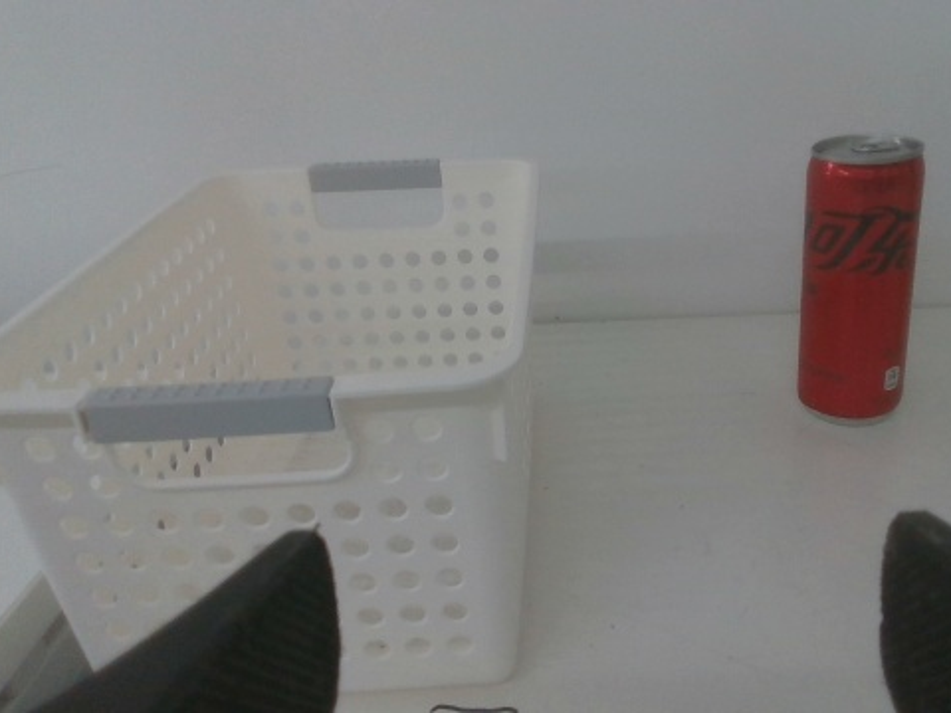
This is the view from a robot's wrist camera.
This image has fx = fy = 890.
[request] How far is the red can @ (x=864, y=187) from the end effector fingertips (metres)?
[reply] about 0.345 meters
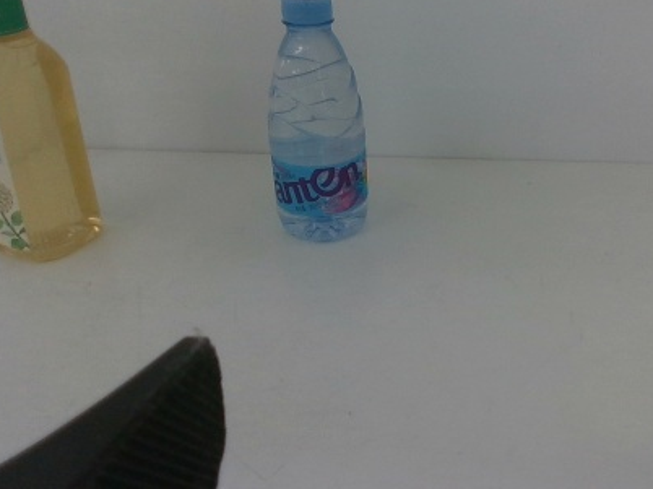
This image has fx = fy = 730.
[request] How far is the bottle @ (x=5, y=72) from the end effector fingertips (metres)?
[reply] about 0.416 meters
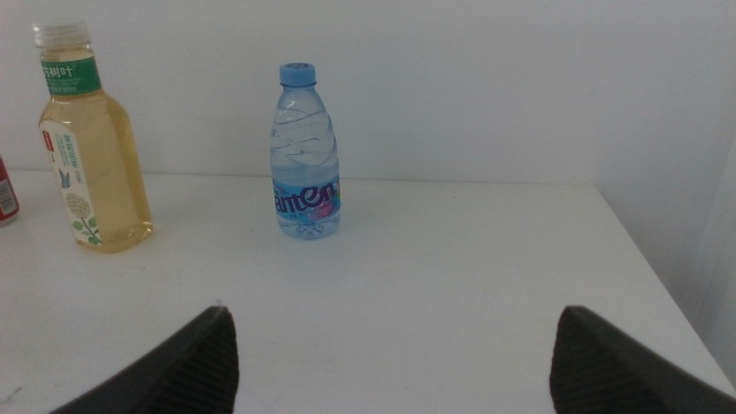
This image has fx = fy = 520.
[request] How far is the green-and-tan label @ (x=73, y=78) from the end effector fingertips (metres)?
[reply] about 0.416 meters
